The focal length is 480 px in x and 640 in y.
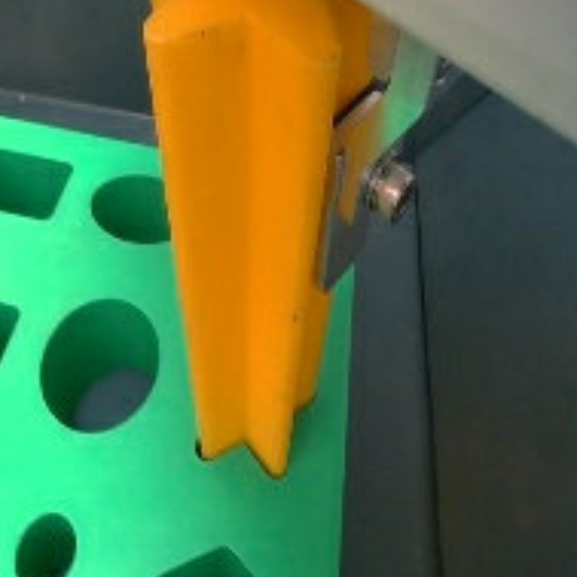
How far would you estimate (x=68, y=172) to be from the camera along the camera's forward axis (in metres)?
0.27

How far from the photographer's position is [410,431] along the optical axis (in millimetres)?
267

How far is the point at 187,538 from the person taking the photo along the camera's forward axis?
0.590 ft

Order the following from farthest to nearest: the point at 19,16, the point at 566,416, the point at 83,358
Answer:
1. the point at 19,16
2. the point at 83,358
3. the point at 566,416

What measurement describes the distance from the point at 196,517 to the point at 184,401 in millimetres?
39

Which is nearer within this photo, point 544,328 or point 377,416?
point 544,328

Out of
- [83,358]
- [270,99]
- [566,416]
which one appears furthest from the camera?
[83,358]

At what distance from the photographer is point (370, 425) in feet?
0.87

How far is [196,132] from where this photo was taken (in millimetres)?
97

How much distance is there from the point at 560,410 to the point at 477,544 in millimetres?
59

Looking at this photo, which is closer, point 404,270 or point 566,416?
point 566,416

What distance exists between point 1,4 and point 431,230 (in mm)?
326

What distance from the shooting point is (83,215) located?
0.25 meters

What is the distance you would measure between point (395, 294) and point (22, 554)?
0.23m

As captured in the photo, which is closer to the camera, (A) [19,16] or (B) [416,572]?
(B) [416,572]

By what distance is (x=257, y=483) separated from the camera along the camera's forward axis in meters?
0.19

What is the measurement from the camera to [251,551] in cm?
18.1

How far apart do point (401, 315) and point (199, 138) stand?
22.6 centimetres

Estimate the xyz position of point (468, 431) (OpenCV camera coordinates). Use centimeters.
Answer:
(9.2, 5.5, 24.7)

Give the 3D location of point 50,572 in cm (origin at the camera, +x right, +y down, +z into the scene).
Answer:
(-10.0, 9.0, 19.2)

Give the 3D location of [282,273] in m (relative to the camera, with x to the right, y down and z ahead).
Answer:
(-0.002, -0.003, 0.123)

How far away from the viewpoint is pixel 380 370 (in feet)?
0.93

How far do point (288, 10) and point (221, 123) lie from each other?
0.86 inches
